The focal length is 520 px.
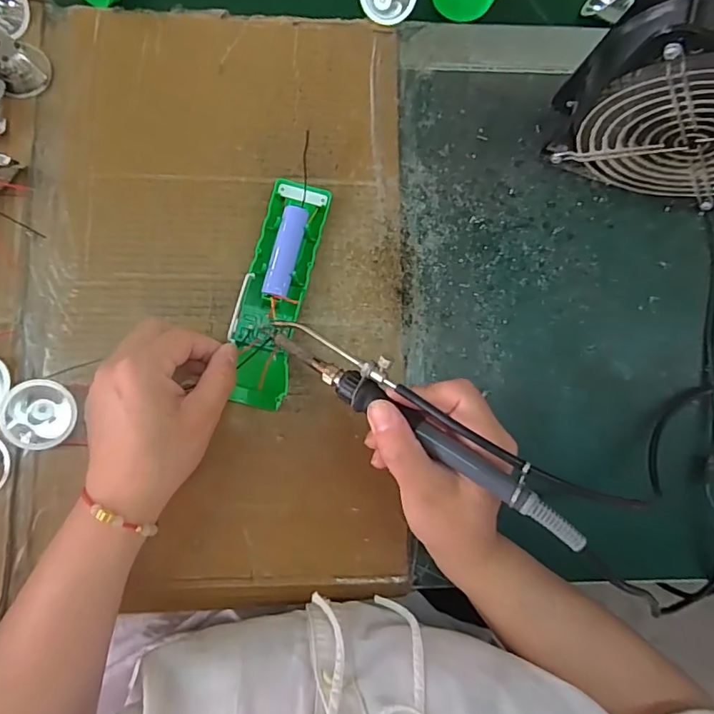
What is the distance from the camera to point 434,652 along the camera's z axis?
0.29m

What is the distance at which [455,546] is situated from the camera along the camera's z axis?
0.30 meters

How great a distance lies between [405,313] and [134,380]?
200 mm

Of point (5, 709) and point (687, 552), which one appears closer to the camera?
point (5, 709)

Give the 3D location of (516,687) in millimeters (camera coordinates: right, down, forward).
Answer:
(77, 163, 275)

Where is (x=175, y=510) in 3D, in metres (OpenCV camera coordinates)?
(-0.121, 0.100, 0.336)

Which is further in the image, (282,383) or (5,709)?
(282,383)

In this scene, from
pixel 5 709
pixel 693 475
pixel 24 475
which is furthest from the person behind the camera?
pixel 693 475

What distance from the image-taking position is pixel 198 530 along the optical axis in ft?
1.12

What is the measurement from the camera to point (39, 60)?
34.4 centimetres

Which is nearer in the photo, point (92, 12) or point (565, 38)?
point (92, 12)

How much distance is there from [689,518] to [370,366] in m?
0.28

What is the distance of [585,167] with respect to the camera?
398 millimetres

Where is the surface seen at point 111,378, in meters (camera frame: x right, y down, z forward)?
(-0.133, 0.011, 0.270)

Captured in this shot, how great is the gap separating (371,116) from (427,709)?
37.0 centimetres

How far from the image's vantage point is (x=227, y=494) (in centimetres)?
35.0

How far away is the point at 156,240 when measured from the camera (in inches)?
14.19

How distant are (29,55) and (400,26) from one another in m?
0.28

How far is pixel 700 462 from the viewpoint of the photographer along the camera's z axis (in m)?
0.40

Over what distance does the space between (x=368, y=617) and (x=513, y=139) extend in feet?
1.16

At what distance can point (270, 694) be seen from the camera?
0.26 metres

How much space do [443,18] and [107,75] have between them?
26.0cm

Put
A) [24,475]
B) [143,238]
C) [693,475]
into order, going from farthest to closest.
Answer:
[693,475] → [143,238] → [24,475]
